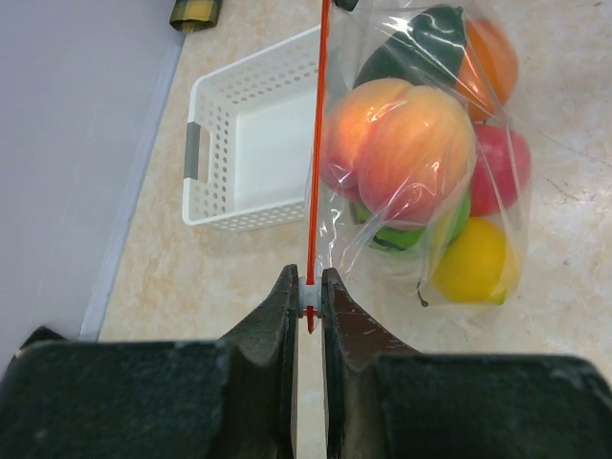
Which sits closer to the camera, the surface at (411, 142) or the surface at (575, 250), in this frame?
surface at (411, 142)
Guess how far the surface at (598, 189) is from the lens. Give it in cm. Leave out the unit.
33.2
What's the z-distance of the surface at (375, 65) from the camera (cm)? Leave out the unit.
19.9
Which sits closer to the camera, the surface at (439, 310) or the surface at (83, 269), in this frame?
surface at (439, 310)
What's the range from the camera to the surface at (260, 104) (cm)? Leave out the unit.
54.1
